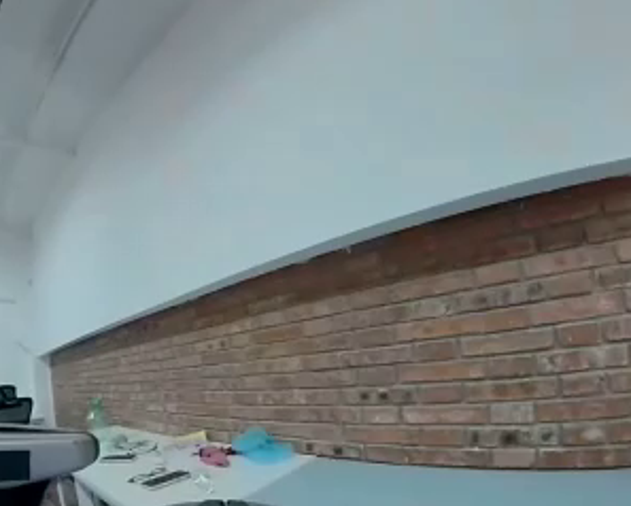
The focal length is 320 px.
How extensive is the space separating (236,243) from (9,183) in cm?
305.0

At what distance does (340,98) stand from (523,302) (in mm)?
713

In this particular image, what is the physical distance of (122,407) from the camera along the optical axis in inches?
62.03

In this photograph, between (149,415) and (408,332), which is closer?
(408,332)

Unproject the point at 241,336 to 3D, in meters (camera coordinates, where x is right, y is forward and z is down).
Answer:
(-0.274, 1.167, 0.309)

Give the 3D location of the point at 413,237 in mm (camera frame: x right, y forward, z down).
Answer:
(263, 919, -48)

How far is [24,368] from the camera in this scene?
7.967 feet

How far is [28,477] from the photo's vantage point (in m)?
0.114

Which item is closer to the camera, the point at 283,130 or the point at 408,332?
the point at 408,332

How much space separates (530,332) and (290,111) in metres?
0.909

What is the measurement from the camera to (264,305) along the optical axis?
44.86 inches

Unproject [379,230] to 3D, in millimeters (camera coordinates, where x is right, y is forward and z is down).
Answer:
(164, 881, -59)

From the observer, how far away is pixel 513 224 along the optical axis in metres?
0.796

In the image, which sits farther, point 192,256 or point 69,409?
point 69,409

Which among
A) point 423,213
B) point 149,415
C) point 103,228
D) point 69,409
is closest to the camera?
point 423,213

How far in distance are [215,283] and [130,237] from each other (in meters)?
0.727

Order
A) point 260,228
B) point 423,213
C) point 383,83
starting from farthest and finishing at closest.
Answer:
point 260,228 > point 383,83 > point 423,213

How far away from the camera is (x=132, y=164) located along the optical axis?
64.74 inches

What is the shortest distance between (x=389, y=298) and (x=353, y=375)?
0.796 feet

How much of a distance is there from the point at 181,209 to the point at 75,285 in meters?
1.374

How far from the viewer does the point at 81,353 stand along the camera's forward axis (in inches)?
80.51

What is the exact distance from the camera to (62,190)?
2.422 m

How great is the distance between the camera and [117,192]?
5.572 feet
